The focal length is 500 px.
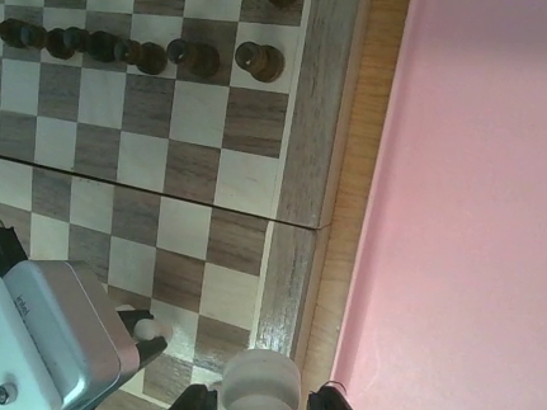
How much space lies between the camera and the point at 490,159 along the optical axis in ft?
0.727

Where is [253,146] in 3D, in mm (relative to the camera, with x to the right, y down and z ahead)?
(-10, -28, 240)

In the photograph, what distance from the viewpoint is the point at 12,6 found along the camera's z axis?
11.39 inches

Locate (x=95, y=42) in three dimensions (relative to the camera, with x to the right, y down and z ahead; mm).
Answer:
(-89, -81, 252)

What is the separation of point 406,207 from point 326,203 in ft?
0.124

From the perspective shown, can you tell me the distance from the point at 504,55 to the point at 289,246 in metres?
0.124

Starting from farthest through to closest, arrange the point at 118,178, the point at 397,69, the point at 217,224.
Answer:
the point at 118,178 → the point at 217,224 → the point at 397,69

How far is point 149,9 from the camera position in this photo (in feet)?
0.836

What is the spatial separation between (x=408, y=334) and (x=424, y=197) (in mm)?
68

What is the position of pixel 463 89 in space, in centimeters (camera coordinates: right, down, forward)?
(8.3, -5.0, 22.3)

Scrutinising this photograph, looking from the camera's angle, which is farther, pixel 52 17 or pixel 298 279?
pixel 52 17

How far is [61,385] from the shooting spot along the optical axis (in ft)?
0.416

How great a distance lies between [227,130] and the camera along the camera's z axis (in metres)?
0.244

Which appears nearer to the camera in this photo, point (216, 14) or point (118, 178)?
point (216, 14)

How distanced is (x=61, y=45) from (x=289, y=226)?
15.7 cm

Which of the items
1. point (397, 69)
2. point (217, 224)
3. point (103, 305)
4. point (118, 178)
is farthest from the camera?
point (118, 178)

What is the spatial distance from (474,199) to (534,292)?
0.160 ft

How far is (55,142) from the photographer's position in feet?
0.937

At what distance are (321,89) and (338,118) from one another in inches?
0.58

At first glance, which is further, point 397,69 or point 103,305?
point 397,69

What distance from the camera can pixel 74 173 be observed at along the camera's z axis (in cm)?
28.5

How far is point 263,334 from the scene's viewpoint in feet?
0.812

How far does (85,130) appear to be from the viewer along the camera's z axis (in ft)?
0.907
